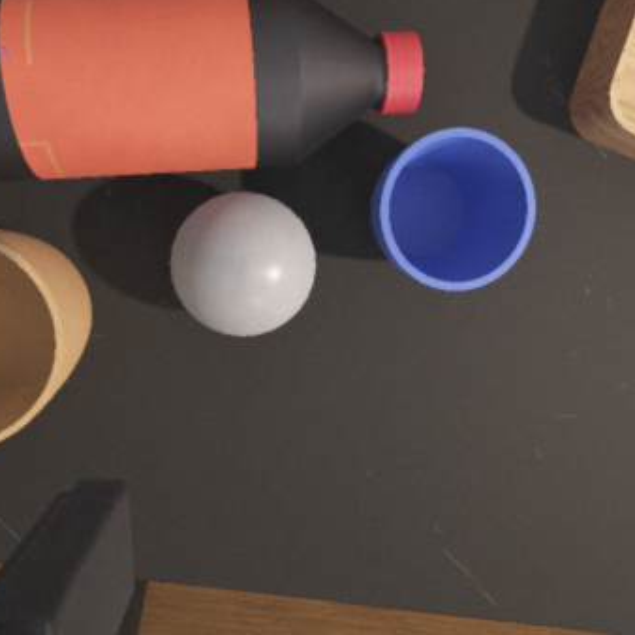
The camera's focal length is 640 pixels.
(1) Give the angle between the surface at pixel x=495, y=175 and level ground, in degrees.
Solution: 83°
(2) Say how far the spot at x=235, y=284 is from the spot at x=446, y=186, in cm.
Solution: 12 cm
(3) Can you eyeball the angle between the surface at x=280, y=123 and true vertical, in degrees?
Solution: 51°
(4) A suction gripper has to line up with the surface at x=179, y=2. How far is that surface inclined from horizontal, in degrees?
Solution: 38°
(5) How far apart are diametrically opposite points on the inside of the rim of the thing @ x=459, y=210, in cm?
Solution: 5 cm
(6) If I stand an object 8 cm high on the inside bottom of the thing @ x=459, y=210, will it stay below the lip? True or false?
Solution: False
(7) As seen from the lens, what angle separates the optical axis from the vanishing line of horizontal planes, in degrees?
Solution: 78°
